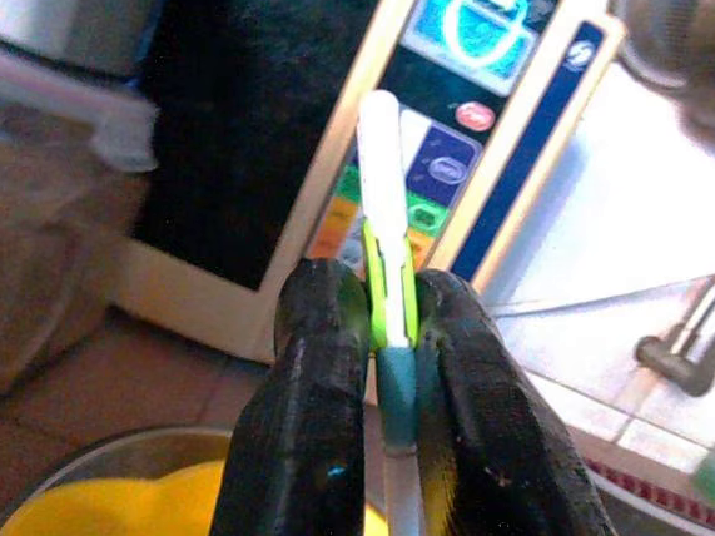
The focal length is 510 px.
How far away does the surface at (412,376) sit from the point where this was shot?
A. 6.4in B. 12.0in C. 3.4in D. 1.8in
C. 3.4in
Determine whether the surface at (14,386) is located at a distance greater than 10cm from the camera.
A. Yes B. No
A. Yes
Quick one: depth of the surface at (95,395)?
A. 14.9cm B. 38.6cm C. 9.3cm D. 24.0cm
D. 24.0cm
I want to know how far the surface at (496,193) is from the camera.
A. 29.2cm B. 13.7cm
A. 29.2cm
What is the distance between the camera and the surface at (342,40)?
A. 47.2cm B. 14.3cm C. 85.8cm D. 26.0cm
D. 26.0cm
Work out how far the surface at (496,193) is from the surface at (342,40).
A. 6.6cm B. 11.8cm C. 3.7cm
B. 11.8cm
